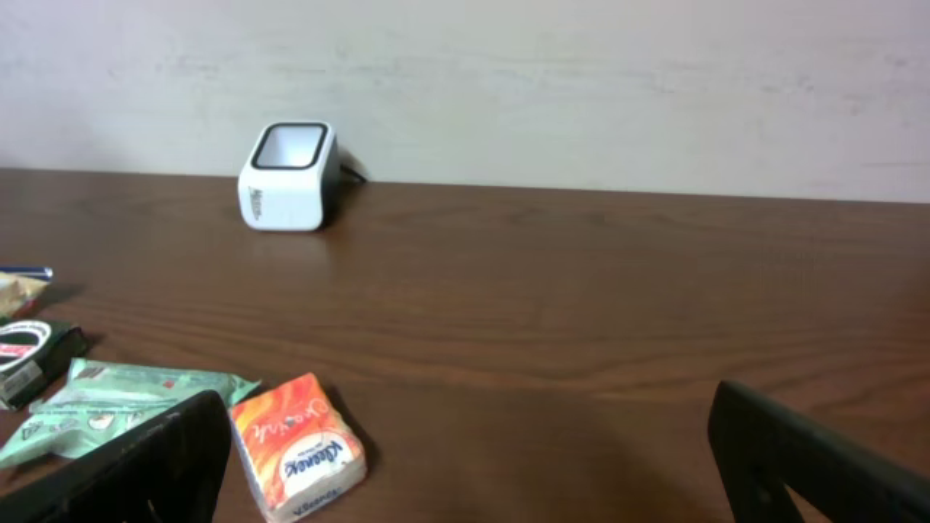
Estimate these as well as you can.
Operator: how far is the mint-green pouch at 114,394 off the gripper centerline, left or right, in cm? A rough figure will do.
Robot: 21 centimeters to the left
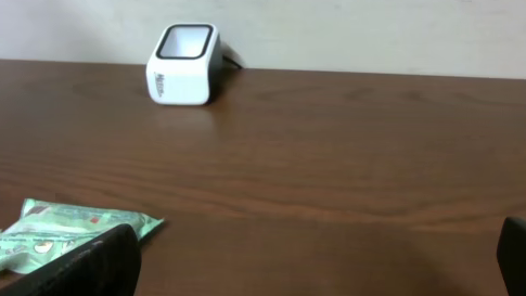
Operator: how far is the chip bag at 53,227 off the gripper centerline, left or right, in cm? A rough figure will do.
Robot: 20 centimeters to the left
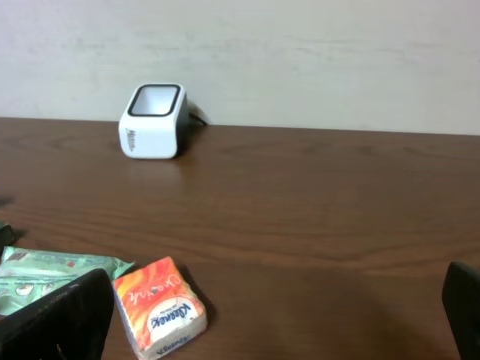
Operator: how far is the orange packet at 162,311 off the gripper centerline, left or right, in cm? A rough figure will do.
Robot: 8 centimeters to the left
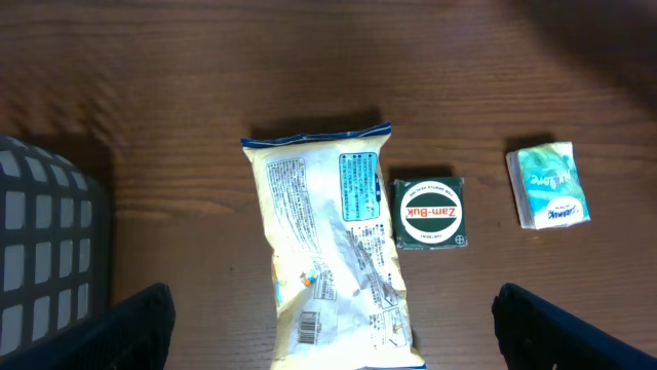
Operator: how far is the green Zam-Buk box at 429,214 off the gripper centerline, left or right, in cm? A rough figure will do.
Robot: 9 centimeters to the right
